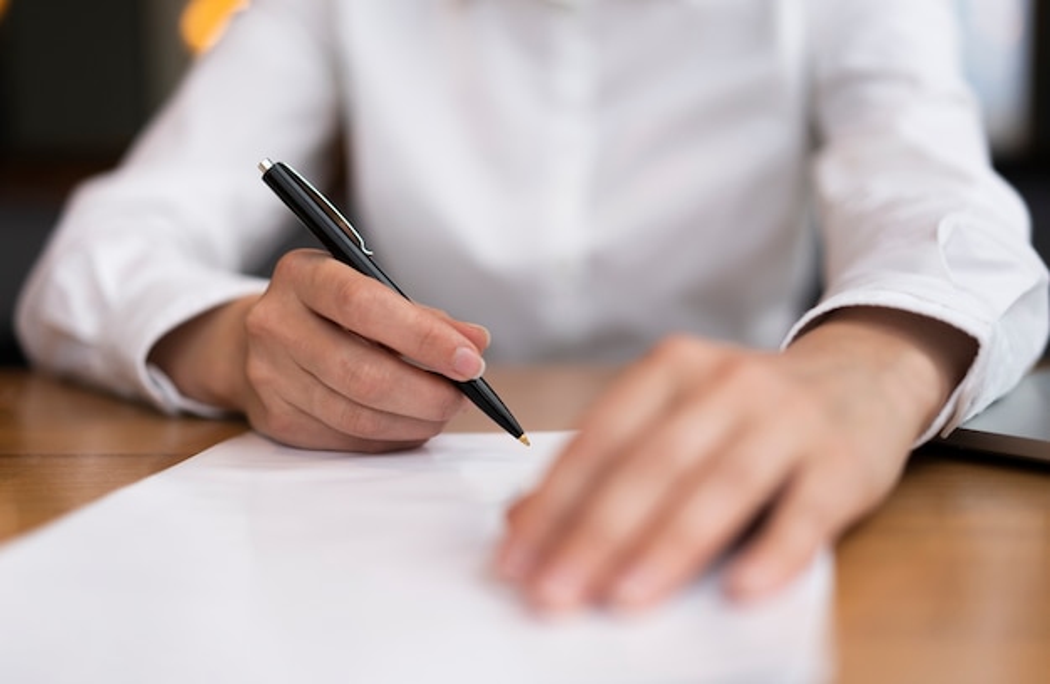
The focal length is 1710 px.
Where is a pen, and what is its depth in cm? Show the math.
Position in the image: (363, 264)
Opposite edges: (265, 160), (527, 445)
Span in the image = sqrt((527 - 265)^2 + (445 - 160)^2) = 387 px
Actual span ≈ 12.3 cm
Depth = focal length * actual span / span in the image = 1710 * 12.3 / 387 = 54.3 cm
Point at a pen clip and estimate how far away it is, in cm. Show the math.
Position in the image: (329, 208)
Opposite edges: (282, 163), (371, 255)
Span in the image = sqrt((371 - 282)^2 + (255 - 163)^2) = 128 px
Actual span ≈ 4.1 cm
Depth = focal length * actual span / span in the image = 1710 * 4.1 / 128 = 54.8 cm
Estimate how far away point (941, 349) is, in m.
0.548
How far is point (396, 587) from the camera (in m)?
0.417
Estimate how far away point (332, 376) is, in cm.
54.6
